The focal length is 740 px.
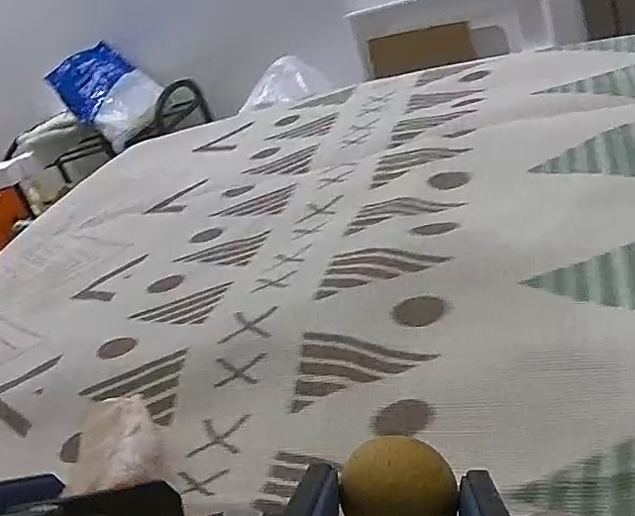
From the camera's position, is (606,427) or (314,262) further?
(314,262)

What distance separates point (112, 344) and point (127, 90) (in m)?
1.68

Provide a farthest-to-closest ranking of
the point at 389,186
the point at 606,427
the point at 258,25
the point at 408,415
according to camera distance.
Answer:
the point at 258,25, the point at 389,186, the point at 408,415, the point at 606,427

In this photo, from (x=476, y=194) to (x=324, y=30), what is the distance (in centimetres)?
151.8

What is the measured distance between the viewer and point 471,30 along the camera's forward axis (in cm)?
157.2

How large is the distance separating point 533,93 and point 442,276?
0.535 feet

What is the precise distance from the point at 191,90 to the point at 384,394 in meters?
1.77

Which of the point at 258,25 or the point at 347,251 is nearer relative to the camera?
the point at 347,251

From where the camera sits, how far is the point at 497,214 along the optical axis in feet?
0.92

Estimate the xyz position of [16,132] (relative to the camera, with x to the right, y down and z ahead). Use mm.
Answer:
(-972, -410, 2220)

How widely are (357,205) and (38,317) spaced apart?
0.17 meters

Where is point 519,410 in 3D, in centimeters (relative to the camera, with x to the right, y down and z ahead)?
(5.4, 4.1, 19.2)

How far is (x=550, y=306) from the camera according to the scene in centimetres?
22.3

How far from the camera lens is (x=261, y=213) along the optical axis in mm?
369

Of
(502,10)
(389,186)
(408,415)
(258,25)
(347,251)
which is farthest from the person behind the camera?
(258,25)

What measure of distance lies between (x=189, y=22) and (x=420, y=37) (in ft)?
2.01

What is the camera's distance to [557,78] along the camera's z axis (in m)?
0.38

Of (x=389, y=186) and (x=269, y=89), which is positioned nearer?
(x=389, y=186)

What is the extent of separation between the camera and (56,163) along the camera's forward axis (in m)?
2.04

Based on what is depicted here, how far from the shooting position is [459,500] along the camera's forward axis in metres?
0.13

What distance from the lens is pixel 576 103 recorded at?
340mm

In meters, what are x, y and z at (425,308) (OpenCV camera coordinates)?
(0.036, 0.017, 0.245)

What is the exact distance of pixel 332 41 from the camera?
173.0cm
